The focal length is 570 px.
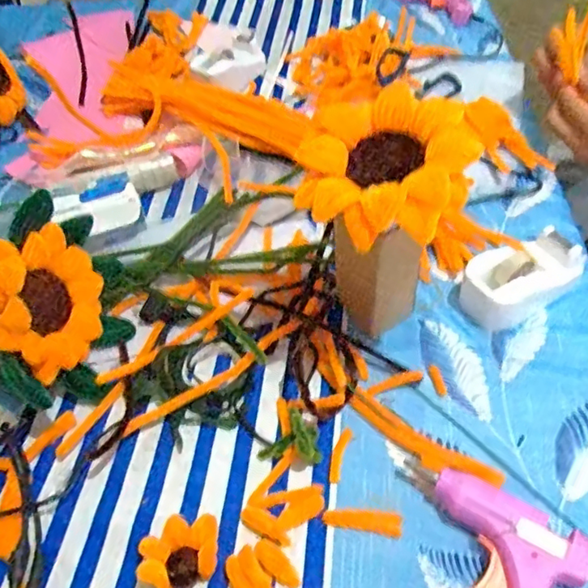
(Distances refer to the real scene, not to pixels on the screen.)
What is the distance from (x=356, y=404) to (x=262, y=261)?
0.543 ft

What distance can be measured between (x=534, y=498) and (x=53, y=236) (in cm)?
41.0

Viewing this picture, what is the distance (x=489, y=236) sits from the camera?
0.512 m

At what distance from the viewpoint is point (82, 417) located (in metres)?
0.459

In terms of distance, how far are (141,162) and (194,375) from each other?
0.253m

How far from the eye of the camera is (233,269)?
52.2 centimetres

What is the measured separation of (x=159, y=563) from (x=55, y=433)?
0.148 m

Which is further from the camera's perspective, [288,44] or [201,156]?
[288,44]

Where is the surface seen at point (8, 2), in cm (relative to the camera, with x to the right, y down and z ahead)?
(-55.8, -57.0, 110.9)

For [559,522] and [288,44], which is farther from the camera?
[288,44]

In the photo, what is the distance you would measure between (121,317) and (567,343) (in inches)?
14.97

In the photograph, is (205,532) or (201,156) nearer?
(205,532)

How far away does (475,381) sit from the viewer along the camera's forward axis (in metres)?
0.448

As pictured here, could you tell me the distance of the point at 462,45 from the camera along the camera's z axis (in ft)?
2.492

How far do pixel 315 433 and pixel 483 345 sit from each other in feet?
0.518

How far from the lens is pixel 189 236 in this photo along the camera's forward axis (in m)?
0.558

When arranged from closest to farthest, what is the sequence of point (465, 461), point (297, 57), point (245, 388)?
point (465, 461), point (245, 388), point (297, 57)

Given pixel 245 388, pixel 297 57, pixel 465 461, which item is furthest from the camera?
pixel 297 57

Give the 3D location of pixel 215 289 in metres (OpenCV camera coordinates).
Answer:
(-0.070, -0.004, 0.501)

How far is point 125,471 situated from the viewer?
432mm

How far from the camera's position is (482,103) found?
649mm

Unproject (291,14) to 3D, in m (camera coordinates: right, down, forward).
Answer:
(-0.003, -0.425, 0.861)

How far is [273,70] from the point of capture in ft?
2.495
